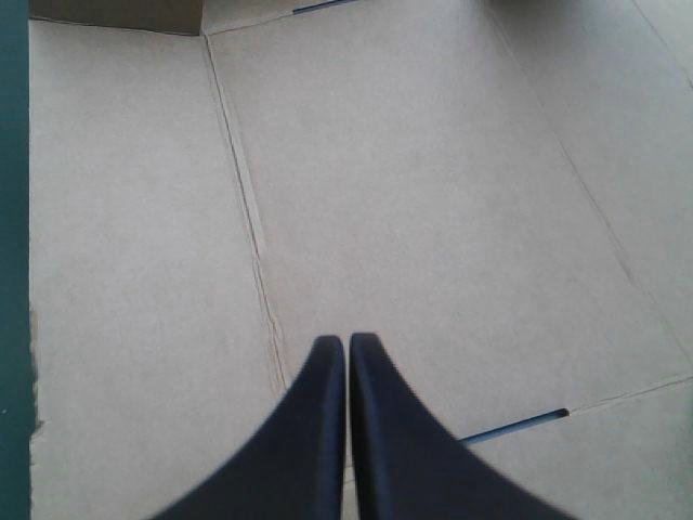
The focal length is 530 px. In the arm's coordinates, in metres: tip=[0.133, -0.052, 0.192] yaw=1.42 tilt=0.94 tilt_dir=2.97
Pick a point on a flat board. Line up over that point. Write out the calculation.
Flat board: pixel (434, 206)
Spot straight below the gripper: (342, 489)
Gap right in the picture ≈ 0.065 m
Gap up in the picture ≈ 0.165 m
Picture right, in the arm's axes = (cos(yaw), sin(yaw)) = (cos(1.42), sin(1.42)) = (0.150, 0.989)
Picture up, in the arm's axes = (-sin(yaw), cos(yaw)) = (-0.989, 0.150)
Move = gap right * picture right + gap up * picture up = 0.065 * (0.150, 0.989) + 0.165 * (-0.989, 0.150) = (-0.153, 0.089) m
Goal = tip + move = (0.133, -0.052) + (-0.153, 0.089) = (-0.020, 0.037) m
Distance to move = sqrt((-0.153)^2 + 0.089^2) = 0.177 m
Already lined up (within 0.02 m)? 0.177 >= 0.02, so no
